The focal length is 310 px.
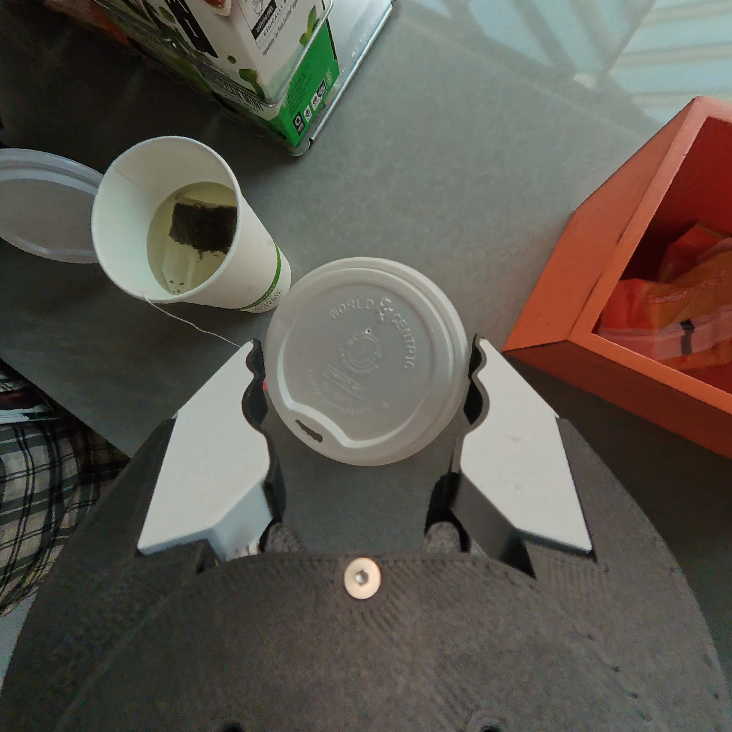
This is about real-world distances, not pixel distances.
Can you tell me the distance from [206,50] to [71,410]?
324 mm

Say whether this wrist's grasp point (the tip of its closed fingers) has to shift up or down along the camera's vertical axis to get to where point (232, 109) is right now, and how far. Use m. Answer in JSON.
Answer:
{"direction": "up", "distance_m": 0.205}

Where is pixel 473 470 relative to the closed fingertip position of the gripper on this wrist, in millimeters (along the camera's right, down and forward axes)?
(25, 39, -81)

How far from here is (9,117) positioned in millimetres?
308

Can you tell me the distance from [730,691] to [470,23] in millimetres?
555

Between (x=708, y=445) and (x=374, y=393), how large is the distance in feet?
0.883

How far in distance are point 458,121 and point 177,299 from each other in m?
0.263

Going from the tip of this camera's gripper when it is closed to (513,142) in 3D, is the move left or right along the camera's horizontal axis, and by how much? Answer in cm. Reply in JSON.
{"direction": "right", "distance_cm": 12.1}

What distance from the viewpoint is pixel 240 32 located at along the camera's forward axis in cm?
17.2

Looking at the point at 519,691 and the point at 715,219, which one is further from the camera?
the point at 715,219

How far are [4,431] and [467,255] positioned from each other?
479mm

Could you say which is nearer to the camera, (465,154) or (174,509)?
(174,509)

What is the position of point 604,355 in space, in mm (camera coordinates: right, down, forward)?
(114, -5, 147)

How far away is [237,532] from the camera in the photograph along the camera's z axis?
0.211ft

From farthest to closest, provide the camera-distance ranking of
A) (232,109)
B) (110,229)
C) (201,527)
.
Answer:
1. (232,109)
2. (110,229)
3. (201,527)

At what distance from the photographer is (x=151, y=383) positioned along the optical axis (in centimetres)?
28.9

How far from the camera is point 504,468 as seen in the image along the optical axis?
0.072 metres

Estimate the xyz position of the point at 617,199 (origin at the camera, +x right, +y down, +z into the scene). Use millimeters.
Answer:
(142, -94, 174)

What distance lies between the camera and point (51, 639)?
1.80 inches

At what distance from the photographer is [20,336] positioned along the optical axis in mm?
306

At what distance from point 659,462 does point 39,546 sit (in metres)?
0.600

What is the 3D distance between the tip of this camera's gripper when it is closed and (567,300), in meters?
0.116

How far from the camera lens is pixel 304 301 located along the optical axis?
0.128 metres

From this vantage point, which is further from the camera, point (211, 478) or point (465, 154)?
point (465, 154)

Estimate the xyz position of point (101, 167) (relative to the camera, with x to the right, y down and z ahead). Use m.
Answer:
(-0.255, -0.192, 0.297)

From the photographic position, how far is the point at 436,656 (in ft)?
0.136

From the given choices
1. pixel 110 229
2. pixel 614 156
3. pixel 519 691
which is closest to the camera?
pixel 519 691
